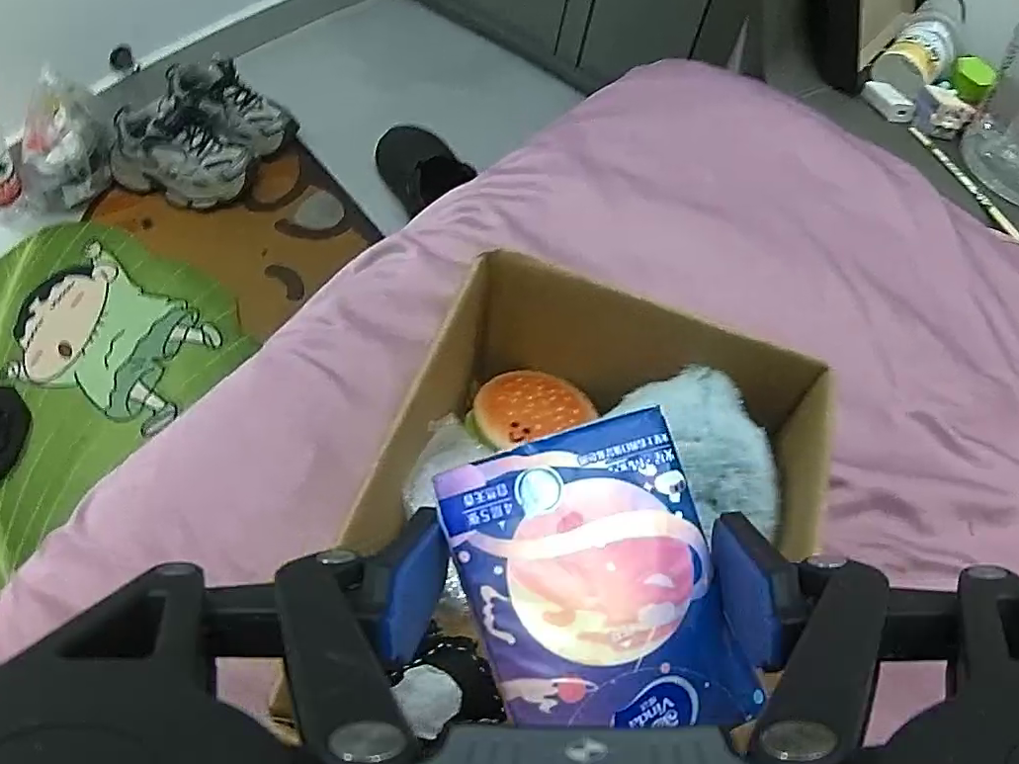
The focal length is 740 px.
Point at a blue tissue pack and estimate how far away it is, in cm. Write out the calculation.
Pixel: (577, 546)
Endpoints: (482, 637), (710, 555)
Size in the image = sqrt((710 - 482)^2 + (637 - 555)^2) = 242 px
Actual size: about 4.5 cm
Distance from the camera = focal length * actual size / size in the image = 740 * 4.5 / 242 = 13.8 cm
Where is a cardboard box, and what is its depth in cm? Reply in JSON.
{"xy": [517, 313], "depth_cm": 31.7}
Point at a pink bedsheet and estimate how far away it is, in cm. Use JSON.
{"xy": [1005, 425], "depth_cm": 41.1}
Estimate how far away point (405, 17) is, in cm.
138.3
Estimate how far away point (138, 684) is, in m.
0.06
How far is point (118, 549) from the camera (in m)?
0.28
